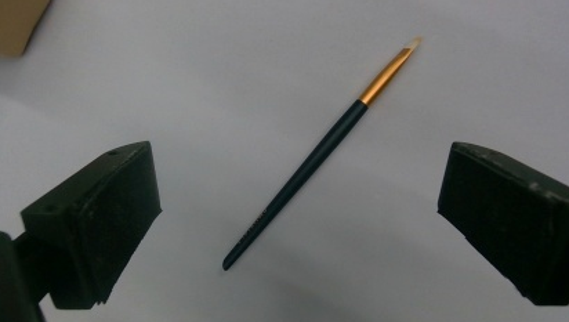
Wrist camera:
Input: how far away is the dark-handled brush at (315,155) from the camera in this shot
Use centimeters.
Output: 15.0 centimeters
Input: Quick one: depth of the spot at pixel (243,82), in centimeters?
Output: 15.5 centimeters
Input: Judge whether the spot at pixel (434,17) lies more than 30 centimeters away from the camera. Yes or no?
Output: no
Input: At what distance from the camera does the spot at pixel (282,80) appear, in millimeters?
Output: 153 millimeters
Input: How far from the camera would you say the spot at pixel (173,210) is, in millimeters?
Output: 158 millimeters
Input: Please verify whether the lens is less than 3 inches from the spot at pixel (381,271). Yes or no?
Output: no
